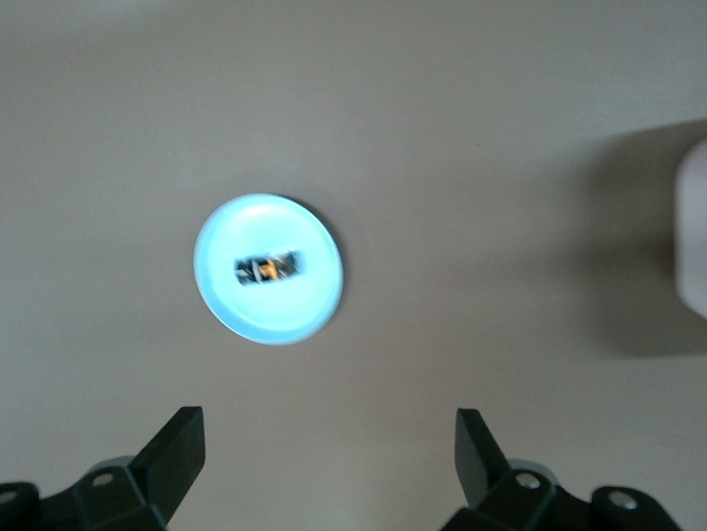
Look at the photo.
(1) Exceeds 10 centimetres in width: the blue plate @ (x=278, y=312)? Answer yes or no.
Solution: yes
